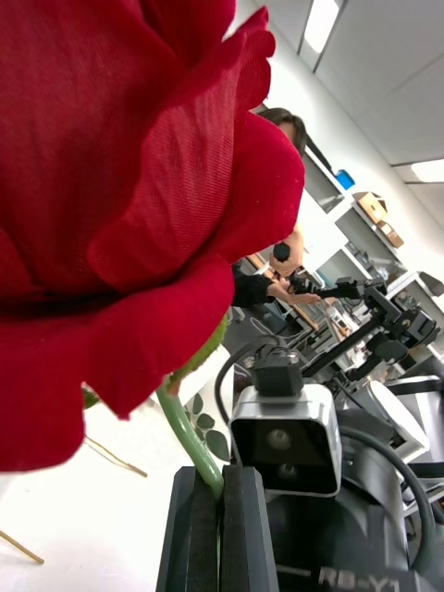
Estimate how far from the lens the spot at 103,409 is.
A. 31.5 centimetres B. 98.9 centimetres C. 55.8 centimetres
C. 55.8 centimetres

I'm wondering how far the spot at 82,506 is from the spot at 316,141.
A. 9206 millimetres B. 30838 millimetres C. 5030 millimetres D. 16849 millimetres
C. 5030 millimetres

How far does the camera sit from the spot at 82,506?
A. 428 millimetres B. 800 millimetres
A. 428 millimetres

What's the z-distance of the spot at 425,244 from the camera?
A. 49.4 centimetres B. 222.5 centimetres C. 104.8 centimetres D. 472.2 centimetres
D. 472.2 centimetres

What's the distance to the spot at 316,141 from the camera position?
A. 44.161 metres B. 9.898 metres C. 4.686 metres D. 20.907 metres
C. 4.686 metres

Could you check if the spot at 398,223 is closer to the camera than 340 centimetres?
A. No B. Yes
A. No

